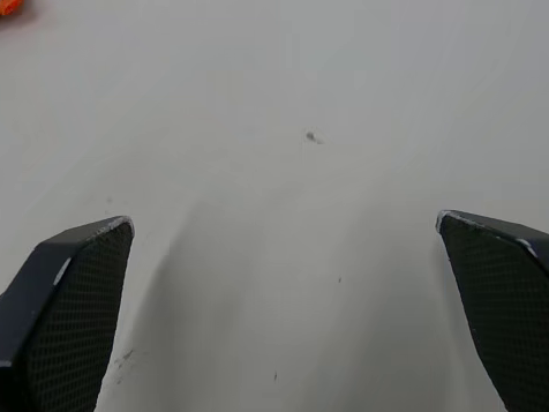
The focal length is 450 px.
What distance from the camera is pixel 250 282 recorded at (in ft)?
0.376

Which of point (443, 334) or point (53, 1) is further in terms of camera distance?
point (53, 1)

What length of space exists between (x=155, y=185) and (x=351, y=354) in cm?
7.1

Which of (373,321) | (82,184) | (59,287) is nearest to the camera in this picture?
(59,287)

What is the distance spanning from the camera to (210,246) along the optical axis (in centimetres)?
12.0

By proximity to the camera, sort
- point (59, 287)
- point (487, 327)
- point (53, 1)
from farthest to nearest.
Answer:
1. point (53, 1)
2. point (487, 327)
3. point (59, 287)

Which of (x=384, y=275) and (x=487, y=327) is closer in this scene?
(x=487, y=327)

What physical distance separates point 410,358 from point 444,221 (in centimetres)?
3.2

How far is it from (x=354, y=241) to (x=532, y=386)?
0.178 ft

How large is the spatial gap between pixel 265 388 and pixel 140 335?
3.2 cm

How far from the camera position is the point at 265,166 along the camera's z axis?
13.5cm

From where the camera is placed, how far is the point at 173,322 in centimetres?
10.9

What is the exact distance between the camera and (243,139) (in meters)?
0.142

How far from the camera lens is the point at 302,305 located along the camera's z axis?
0.111 m

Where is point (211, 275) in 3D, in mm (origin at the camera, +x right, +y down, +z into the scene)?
(-16, 18, 116)

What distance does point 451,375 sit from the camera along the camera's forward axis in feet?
0.328

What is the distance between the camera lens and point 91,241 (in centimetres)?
7.5

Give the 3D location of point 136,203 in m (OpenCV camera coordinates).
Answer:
(-0.040, -0.001, 0.128)

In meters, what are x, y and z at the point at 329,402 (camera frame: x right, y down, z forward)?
(0.012, 0.043, 0.099)

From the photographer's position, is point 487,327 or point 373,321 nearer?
point 487,327

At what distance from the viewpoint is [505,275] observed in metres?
0.080

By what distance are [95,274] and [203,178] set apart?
0.201ft

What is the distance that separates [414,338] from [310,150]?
2.43 inches
